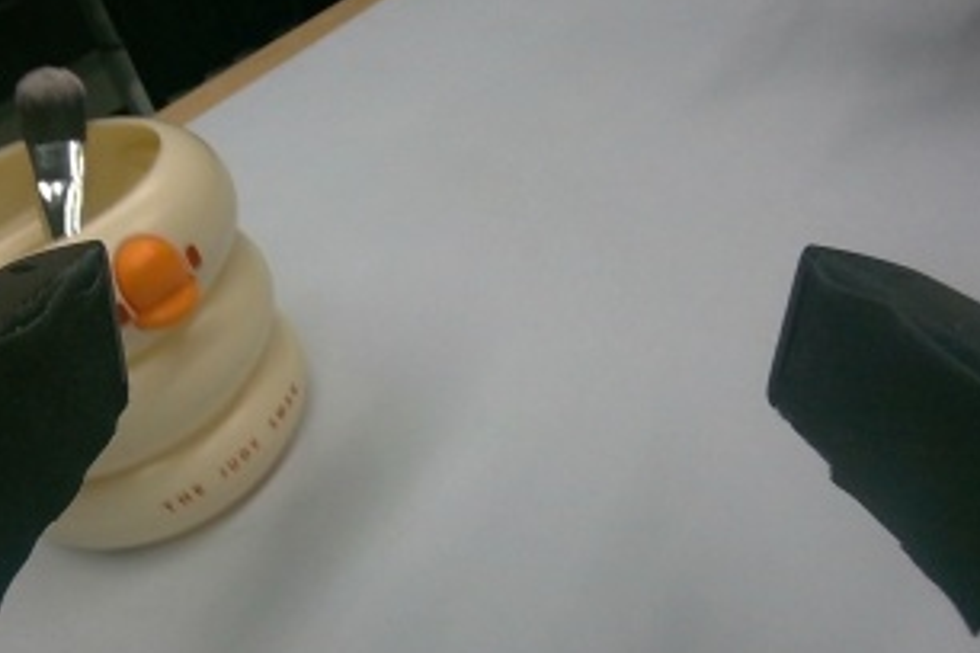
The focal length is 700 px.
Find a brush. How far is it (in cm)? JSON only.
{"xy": [56, 142], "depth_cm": 20.7}
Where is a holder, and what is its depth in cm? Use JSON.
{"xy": [190, 379], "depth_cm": 17.9}
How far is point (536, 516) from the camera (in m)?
0.188
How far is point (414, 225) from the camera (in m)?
0.315
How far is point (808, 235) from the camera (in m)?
0.252
